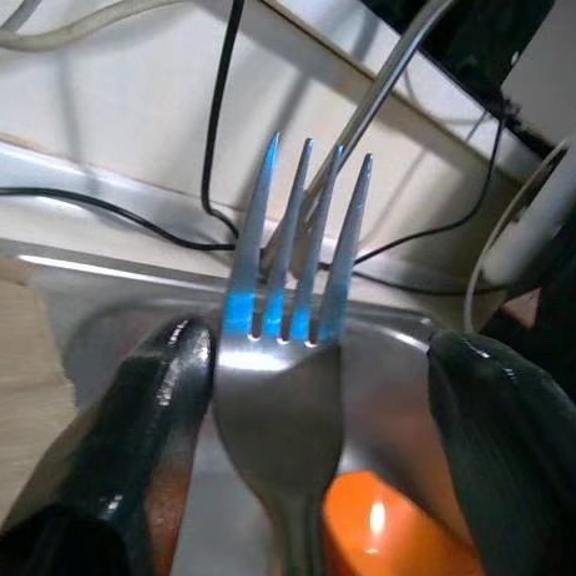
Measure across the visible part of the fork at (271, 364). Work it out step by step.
Actual span ≈ 2.5 cm
Edges: (217, 359), (339, 371)
Apparent span = √((339 − 217)² + (371 − 359)²) = 123 px
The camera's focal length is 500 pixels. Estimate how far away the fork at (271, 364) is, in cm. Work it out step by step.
Distance = focal length × actual span / apparent span = 500 × 2.5 / 123 = 10.2 cm
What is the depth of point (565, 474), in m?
0.061
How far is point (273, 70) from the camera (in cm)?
42.7
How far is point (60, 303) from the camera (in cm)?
30.0
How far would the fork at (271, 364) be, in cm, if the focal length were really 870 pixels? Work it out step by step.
Distance = focal length × actual span / apparent span = 870 × 2.5 / 123 = 17.7 cm
